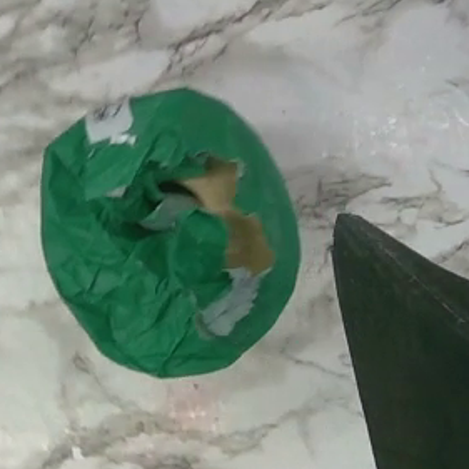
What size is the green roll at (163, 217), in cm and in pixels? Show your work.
Actual size ≈ 11.2 cm
Opposite edges: (125, 102), (214, 369)
Size in the image = √((214 - 125)² + (369 - 102)²) = 281 px
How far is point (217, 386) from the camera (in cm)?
36.6
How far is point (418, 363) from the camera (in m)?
0.096
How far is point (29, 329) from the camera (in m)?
0.390
